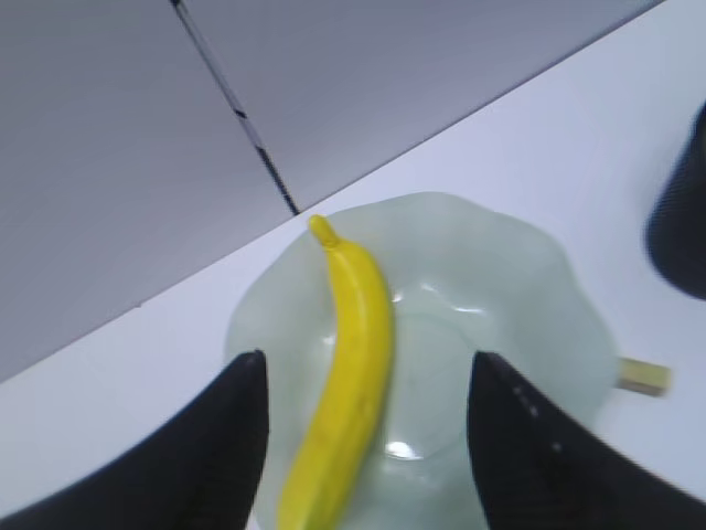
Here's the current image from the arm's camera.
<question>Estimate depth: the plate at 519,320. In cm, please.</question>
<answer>33.3 cm</answer>
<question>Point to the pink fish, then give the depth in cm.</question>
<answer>I don't see a pink fish.</answer>
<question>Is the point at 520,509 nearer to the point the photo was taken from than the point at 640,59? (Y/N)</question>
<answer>Y</answer>
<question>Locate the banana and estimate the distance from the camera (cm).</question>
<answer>351,343, 32.7 cm</answer>
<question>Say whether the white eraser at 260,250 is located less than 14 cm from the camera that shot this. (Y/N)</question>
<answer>I can't see the white eraser here.</answer>
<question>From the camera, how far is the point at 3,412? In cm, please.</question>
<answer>40.4 cm</answer>
